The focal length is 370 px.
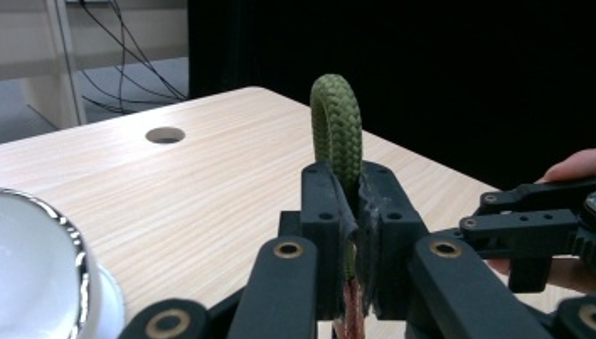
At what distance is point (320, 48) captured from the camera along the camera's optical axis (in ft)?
3.926

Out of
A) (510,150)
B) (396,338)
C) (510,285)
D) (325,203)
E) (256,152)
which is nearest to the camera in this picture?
(325,203)

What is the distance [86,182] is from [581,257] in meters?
0.418

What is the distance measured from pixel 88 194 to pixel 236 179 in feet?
0.489

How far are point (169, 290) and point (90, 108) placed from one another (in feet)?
6.056

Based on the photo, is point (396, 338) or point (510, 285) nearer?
point (510, 285)

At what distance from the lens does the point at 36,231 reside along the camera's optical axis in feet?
0.697

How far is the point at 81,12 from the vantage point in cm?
144.9

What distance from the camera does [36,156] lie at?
422 millimetres

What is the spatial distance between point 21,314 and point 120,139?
284 mm

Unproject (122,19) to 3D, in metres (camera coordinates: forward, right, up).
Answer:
(1.555, -0.737, 0.630)

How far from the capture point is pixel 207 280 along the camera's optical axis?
0.976ft

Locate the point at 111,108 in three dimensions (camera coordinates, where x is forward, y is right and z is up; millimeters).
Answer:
(1865, -929, 304)

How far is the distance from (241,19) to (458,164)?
91.2 centimetres

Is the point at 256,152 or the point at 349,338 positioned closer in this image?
the point at 349,338

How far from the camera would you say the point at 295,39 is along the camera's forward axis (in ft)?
4.141

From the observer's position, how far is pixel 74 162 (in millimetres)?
420

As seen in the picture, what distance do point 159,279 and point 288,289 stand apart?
10.45 inches

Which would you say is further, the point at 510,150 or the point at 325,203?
the point at 510,150

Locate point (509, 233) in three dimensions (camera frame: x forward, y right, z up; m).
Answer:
(0.161, 0.096, -0.029)

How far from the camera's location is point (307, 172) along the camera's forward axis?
10.4 cm

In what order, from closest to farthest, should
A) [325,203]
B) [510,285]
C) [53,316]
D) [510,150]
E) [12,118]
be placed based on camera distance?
[325,203]
[510,285]
[53,316]
[510,150]
[12,118]

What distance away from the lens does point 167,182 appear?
406 millimetres
